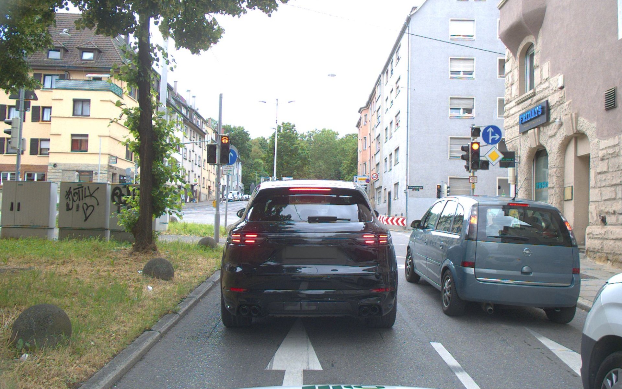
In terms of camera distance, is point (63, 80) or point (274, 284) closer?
point (274, 284)

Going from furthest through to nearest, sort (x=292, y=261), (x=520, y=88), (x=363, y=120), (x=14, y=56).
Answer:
(x=363, y=120) > (x=520, y=88) > (x=14, y=56) > (x=292, y=261)

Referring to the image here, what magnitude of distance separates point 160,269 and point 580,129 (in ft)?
36.6

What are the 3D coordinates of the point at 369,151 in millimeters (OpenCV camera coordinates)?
(6088, -4345, 59344)

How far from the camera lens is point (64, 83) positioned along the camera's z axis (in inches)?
1964

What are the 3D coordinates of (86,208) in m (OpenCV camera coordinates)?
(-5.51, 0.39, 12.55)

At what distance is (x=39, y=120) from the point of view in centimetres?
4992

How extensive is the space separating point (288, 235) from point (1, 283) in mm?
3394

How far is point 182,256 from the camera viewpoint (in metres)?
10.0

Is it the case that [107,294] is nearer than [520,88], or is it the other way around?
[107,294]

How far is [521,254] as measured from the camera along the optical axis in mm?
6349

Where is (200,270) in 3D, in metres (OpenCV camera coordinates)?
(-2.02, 1.31, 9.09)

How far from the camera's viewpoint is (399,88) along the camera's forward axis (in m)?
40.4

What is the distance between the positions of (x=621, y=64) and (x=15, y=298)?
12.4 meters

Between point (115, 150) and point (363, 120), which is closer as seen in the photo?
point (115, 150)

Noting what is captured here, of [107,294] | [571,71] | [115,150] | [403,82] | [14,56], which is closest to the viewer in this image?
[107,294]

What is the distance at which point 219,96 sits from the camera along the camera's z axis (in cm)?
1585

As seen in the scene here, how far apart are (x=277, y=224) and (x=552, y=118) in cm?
1236

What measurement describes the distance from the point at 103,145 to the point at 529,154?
39.4 meters

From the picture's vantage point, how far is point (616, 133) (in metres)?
11.9

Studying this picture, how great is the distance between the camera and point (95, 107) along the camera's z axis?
46587mm

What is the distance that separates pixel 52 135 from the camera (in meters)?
46.1

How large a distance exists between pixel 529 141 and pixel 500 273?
441 inches
